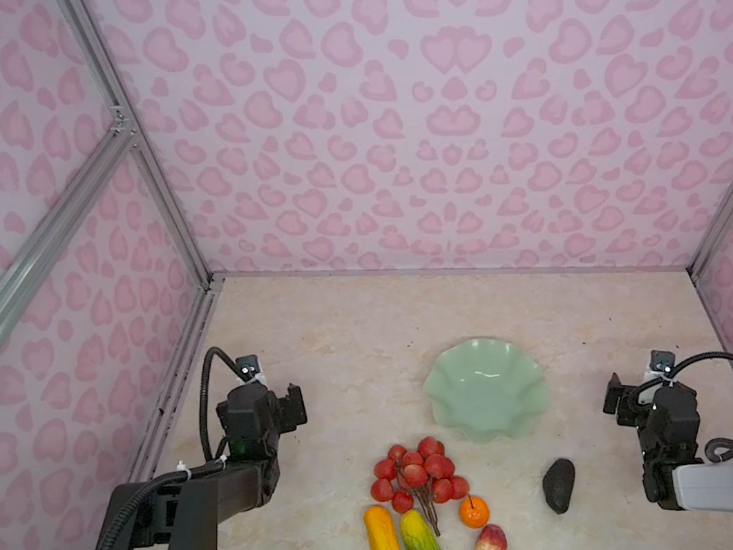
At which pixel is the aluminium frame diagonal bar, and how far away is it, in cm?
(118, 135), 91.4 cm
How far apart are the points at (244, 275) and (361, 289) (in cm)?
29.3
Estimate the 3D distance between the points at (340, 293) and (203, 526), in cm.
78.3
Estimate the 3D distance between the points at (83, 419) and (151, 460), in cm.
15.4
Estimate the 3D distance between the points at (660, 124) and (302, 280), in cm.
83.1
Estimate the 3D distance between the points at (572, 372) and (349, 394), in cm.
45.2
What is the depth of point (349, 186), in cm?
109.4
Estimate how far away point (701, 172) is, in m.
1.08
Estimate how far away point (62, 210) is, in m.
0.78
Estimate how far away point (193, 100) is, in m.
0.95
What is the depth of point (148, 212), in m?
1.05
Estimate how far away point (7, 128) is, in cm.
70.3
